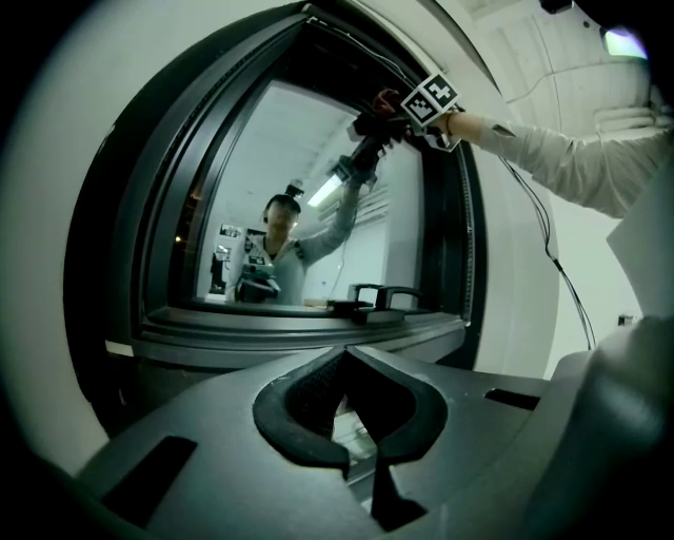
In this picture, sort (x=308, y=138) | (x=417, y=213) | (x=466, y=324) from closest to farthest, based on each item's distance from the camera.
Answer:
(x=466, y=324), (x=417, y=213), (x=308, y=138)

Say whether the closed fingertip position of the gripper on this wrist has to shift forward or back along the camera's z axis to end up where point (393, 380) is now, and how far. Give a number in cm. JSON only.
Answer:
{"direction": "back", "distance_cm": 4.8}

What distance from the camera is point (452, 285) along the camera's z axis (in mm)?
448

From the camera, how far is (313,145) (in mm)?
1778

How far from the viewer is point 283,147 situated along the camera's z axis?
1.816 meters

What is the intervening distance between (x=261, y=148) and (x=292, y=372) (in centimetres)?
271.7

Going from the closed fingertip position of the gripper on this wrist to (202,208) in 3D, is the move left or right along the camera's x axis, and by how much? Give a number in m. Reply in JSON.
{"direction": "left", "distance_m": 0.244}

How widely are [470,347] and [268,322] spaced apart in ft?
1.886

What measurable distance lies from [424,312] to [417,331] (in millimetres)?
214

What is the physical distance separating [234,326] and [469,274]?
22.48 inches

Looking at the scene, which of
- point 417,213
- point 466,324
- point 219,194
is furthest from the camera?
point 417,213

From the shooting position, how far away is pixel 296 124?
4.874 ft

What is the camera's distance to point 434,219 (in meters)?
0.532

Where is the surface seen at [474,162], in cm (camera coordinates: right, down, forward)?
(50.6, -40.1, 43.0)

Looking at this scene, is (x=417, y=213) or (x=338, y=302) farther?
(x=417, y=213)

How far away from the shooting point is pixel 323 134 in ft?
5.289

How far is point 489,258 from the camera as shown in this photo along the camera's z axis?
0.402 metres

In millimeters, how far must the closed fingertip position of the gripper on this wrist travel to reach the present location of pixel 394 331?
157

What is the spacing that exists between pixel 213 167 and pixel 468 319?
27.97 inches

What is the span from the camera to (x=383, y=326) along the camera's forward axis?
0.807 ft

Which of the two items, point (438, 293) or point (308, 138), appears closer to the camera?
point (438, 293)

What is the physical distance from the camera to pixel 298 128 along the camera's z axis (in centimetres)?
153.2

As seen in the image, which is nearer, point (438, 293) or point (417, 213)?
point (438, 293)

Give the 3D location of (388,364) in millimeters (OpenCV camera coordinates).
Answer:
(25, 52, 76)

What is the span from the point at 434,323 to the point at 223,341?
1.229 feet

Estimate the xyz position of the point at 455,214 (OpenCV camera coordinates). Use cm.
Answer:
(38.9, -18.3, 45.8)

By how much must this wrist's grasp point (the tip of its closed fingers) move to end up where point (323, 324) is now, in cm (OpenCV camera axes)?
(-3.2, 2.4, 10.4)
